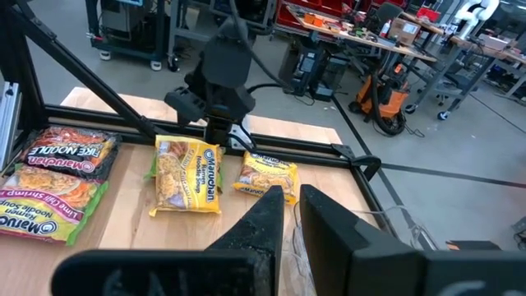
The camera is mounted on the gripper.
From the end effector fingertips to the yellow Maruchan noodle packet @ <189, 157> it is 40.7 cm.
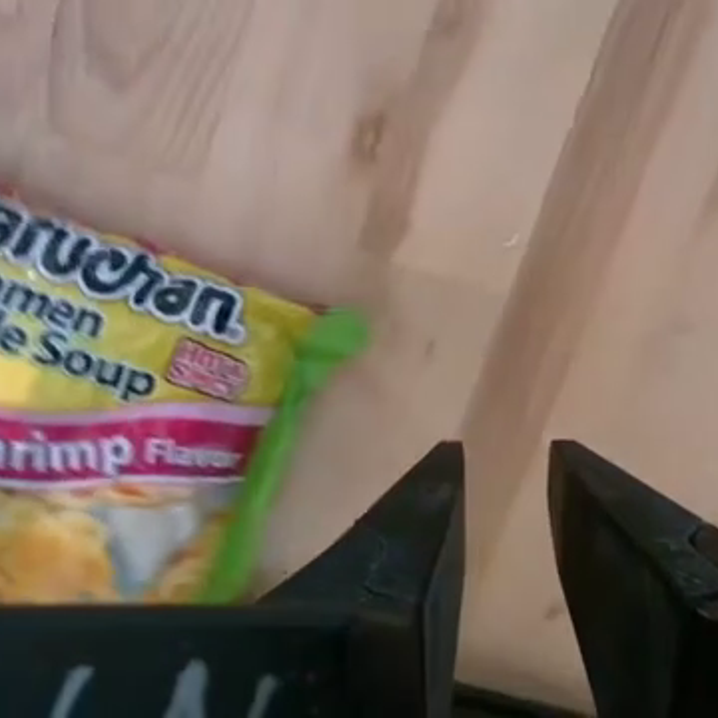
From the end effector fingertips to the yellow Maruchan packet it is 11.0 cm.
